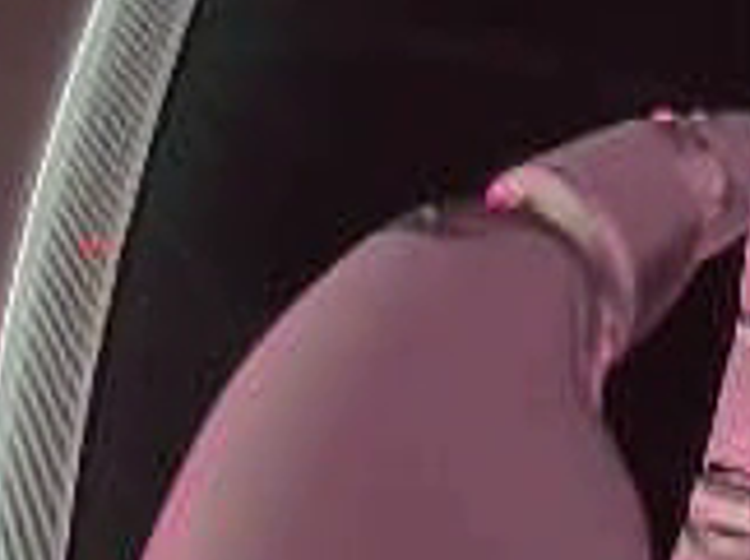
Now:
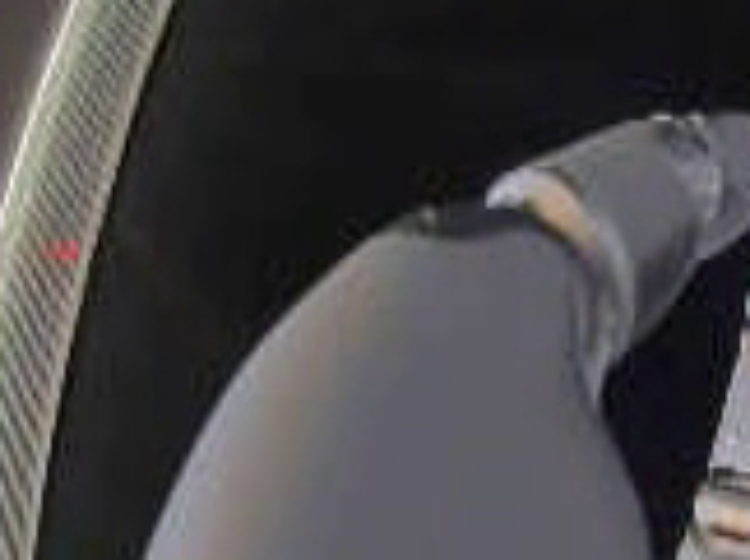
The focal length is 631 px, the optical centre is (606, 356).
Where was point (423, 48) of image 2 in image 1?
[448, 31]
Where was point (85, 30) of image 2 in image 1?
[108, 30]
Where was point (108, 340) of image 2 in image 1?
[138, 333]
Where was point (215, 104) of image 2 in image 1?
[240, 96]
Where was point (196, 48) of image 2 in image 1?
[220, 43]
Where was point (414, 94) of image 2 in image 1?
[440, 77]
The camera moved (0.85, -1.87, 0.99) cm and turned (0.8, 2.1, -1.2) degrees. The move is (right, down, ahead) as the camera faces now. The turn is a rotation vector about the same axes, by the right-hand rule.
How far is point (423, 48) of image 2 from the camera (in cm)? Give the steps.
Match in image 1: (448, 31)
Lens distortion: too large to triangulate
Depth ≈ 87.7 cm
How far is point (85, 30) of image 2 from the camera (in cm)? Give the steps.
Match in image 1: (108, 30)
Lens distortion: too large to triangulate
Depth ≈ 122.1 cm
